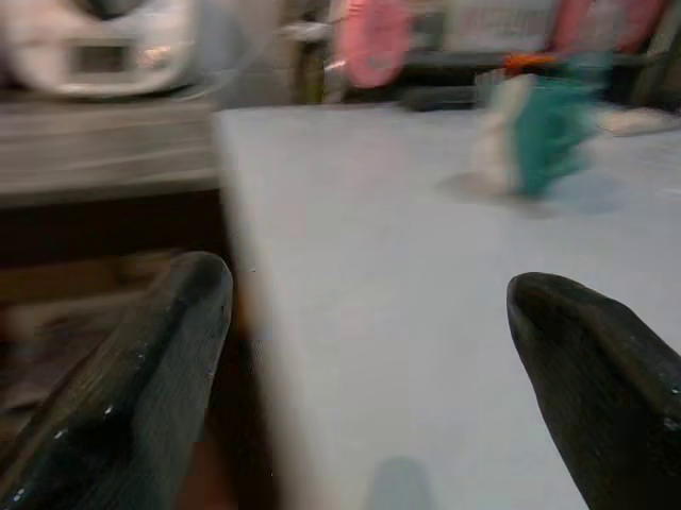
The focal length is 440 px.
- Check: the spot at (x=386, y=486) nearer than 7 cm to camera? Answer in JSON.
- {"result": false}
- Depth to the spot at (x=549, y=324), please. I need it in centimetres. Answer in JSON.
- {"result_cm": 8.4}
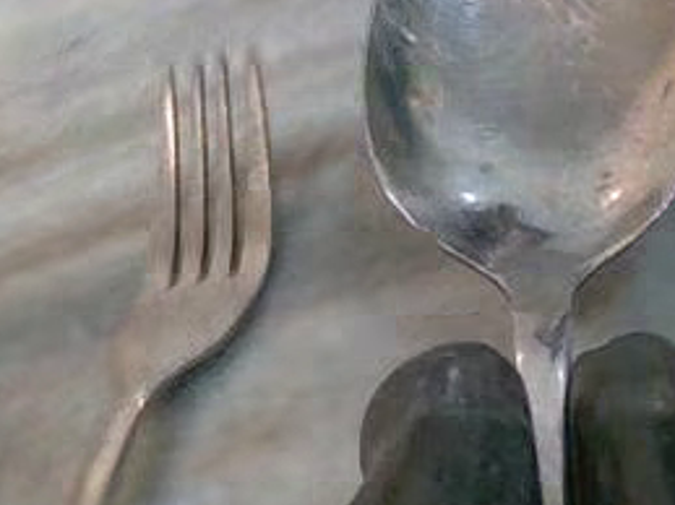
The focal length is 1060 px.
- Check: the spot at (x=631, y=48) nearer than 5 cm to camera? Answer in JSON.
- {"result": false}
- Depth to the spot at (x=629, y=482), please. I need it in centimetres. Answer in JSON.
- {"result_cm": 7.7}
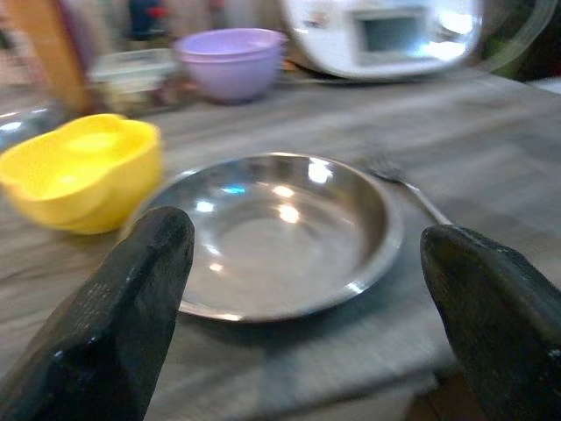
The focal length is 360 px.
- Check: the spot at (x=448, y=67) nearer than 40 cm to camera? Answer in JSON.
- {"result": false}
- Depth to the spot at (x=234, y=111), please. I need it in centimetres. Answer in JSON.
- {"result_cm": 46.3}
